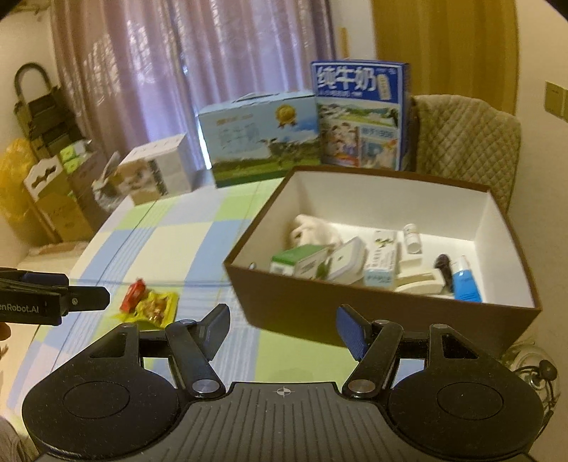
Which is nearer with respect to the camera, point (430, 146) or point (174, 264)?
point (174, 264)

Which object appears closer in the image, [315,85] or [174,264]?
[174,264]

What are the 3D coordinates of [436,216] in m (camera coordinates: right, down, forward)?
(0.263, -0.051, 0.400)

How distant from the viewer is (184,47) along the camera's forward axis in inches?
43.92

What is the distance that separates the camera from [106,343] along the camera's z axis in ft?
0.22

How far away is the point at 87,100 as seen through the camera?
4.230ft

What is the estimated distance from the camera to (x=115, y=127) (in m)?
1.43

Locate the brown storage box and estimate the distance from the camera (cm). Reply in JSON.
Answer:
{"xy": [408, 310], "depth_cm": 22.1}

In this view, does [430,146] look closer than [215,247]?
No

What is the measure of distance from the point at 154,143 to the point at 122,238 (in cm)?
29.4

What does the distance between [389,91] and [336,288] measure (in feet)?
1.55

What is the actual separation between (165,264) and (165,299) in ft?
0.33

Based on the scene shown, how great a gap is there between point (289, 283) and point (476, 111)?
29.29 inches

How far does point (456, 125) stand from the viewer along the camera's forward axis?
0.57 meters

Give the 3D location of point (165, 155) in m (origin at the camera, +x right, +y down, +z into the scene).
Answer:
(-0.295, -0.227, 0.592)

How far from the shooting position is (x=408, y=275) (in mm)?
337

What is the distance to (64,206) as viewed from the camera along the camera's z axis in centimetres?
97.4

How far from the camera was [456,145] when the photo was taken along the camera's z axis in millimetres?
592
